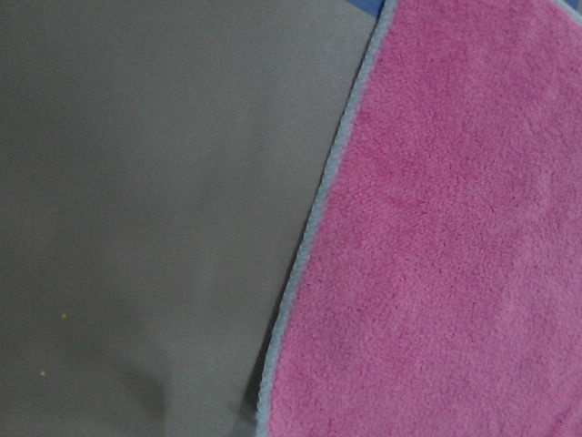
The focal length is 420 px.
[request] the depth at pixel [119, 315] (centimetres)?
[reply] 15.4 cm
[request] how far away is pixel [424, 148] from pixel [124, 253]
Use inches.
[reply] 5.3 in
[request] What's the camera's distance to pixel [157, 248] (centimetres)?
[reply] 15.8 cm
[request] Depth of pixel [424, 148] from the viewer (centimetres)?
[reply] 19.3 cm
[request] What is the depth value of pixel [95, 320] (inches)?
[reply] 5.9 in
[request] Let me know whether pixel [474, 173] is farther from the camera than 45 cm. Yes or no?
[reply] no
